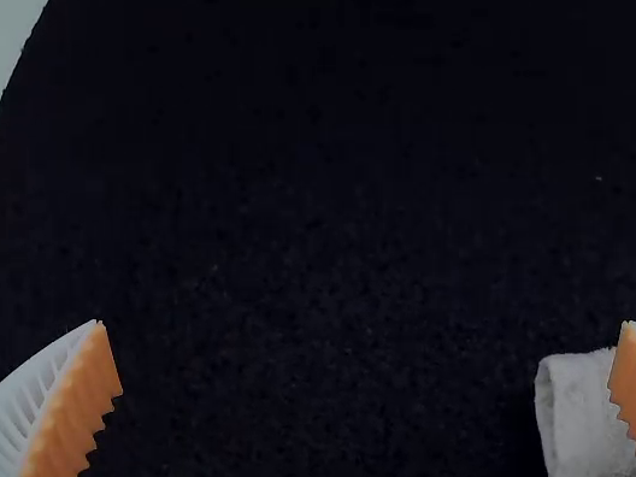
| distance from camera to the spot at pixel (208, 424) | 0.239 m |
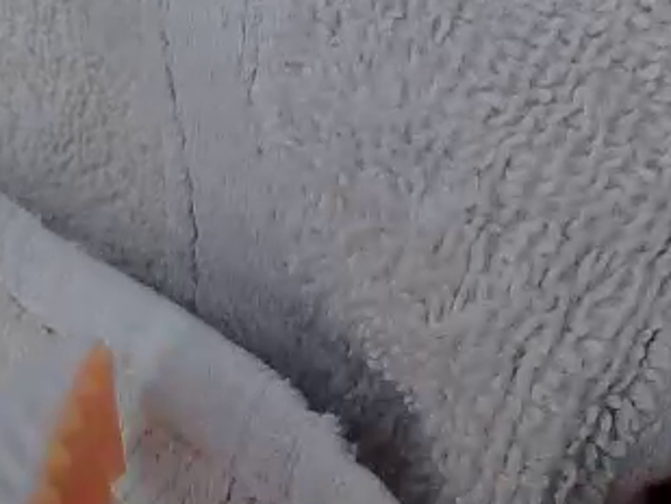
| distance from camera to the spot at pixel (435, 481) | 0.113 m |
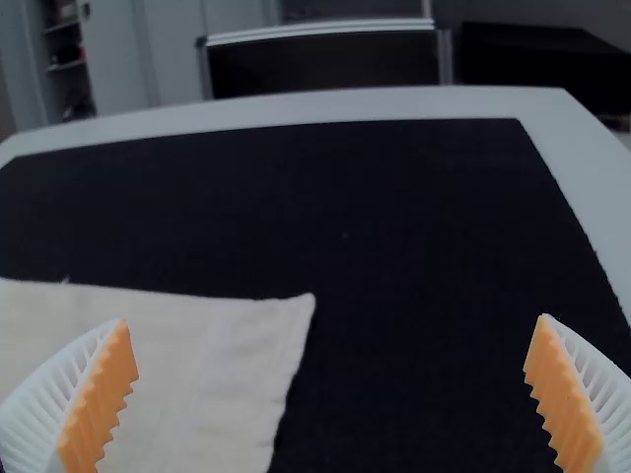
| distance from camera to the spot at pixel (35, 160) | 0.938 m |
